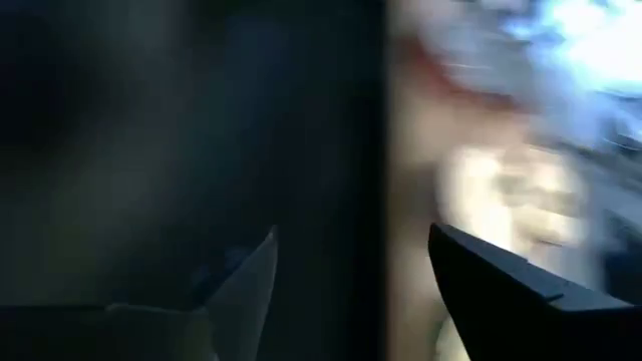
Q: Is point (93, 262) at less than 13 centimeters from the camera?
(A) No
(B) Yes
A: (A)
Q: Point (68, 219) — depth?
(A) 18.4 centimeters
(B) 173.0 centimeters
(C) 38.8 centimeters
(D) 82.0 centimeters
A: (A)
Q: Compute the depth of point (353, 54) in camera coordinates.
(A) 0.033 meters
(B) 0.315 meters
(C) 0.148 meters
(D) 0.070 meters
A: (B)
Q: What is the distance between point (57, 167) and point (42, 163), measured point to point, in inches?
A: 0.3 inches.
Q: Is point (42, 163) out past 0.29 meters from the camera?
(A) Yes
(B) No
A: (B)
